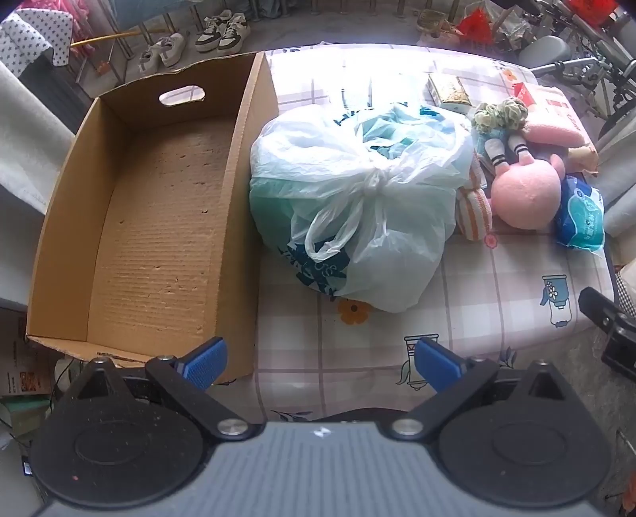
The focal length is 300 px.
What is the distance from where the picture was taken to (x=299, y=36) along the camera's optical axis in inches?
39.43

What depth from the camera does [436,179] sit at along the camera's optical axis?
213 mm

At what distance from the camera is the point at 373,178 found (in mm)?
209

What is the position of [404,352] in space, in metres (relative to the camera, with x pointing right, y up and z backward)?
(0.086, -0.084, -0.291)

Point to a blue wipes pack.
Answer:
(580,219)

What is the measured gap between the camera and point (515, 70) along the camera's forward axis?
1.313ft

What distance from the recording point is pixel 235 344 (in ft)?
0.811

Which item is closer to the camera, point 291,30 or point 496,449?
point 496,449

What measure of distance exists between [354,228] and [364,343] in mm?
132

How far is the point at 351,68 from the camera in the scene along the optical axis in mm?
398

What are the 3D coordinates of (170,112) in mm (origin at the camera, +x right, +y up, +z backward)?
(-236, 248, -371)

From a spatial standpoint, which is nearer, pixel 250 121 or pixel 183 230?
pixel 250 121

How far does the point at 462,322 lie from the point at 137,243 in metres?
0.420

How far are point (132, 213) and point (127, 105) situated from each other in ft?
0.587

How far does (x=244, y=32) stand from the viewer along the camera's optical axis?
945 mm

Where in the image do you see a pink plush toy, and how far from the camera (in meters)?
(524, 195), 0.282 meters

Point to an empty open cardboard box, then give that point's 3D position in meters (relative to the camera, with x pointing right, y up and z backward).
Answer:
[158,222], at (-0.221, 0.066, -0.355)

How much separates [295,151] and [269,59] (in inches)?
13.12

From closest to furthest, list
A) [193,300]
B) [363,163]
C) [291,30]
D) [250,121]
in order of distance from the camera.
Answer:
1. [363,163]
2. [250,121]
3. [193,300]
4. [291,30]

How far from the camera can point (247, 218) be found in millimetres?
271
